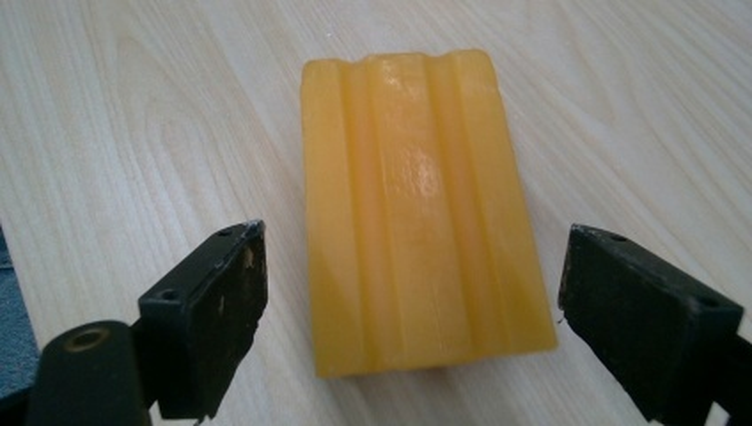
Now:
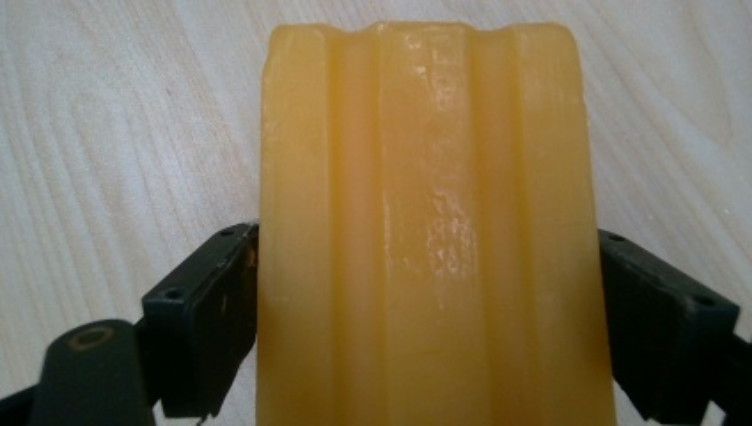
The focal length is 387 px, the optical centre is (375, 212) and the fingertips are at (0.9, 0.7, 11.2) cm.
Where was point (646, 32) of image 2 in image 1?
[547, 58]
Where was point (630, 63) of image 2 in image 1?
[539, 77]
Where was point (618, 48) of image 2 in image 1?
[530, 69]
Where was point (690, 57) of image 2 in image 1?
[579, 72]
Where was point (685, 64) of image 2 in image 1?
[576, 76]
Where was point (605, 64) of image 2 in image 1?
[523, 80]
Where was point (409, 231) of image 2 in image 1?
[397, 170]
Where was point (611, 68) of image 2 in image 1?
[527, 82]
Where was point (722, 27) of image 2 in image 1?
[596, 52]
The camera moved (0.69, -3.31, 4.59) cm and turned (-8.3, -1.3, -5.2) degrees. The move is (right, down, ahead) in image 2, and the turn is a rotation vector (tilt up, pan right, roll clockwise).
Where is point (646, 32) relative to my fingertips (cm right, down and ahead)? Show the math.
In image 1: (547, 58)
Lens distortion: small
Without the rotation = (547, 58) rotated by (8.3, 1.3, 5.2) degrees = (587, 5)
Disparity in x = 587 − 646 = -59 px
Pixels from centre = 587 − 375 = 212 px
Depth = (focal length × move right − pixels from centre × move ahead) ÷ disparity = (387 × 0.69 − 212 × 4.59) ÷ (-59) = (267.03 − 973.08) ÷ (-59) = -706.05 ÷ (-59) = 12.0 cm
Right of the camera = (x − centre x) × depth ÷ focal length = (646 − 375) × 12.0 ÷ 387 = 8.4 cm
Down from the camera = (y − centre y) × depth ÷ focal length = (32 − 212) × 12.0 ÷ 387 = -5.6 cm
Offset = (right, down, depth) − fingertips = (8.4, -5.6, 12.0) − (0.9, 0.7, 11.2) = (7.5, -6.3, 0.8) cm
Is that point where the fingertips would close? no
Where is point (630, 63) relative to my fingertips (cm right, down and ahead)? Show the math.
In image 1: (539, 77)
Lens distortion: small
Without the rotation = (539, 77) rotated by (8.3, 1.3, 5.2) degrees = (575, 26)
Disparity in x = 575 − 630 = -55 px
Pixels from centre = 575 − 375 = 200 px
Depth = (focal length × move right − pixels from centre × move ahead) ÷ disparity = (387 × 0.69 − 200 × 4.59) ÷ (-55) = (267.03 − 918) ÷ (-55) = -650.97 ÷ (-55) = 11.8 cm
Right of the camera = (x − centre x) × depth ÷ focal length = (630 − 375) × 11.8 ÷ 387 = 7.8 cm
Down from the camera = (y − centre y) × depth ÷ focal length = (63 − 212) × 11.8 ÷ 387 = -4.5 cm
Offset = (right, down, depth) − fingertips = (7.8, -4.5, 11.8) − (0.9, 0.7, 11.2) = (6.9, -5.2, 0.6) cm
Is that point where the fingertips would close? no
